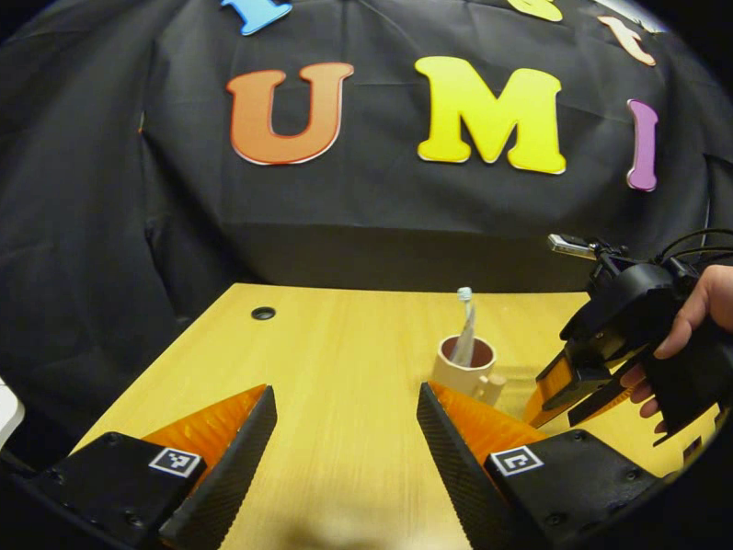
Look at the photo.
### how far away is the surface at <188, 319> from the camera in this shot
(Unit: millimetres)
720 millimetres from the camera.

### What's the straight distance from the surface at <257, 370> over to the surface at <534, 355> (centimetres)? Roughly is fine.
I get 46 centimetres.

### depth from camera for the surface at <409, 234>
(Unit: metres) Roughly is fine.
I'd estimate 0.61 metres.

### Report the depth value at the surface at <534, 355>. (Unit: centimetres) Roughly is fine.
It's roughly 44 centimetres from the lens.

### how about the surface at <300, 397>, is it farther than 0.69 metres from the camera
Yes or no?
No

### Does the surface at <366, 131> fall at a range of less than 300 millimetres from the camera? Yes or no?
No

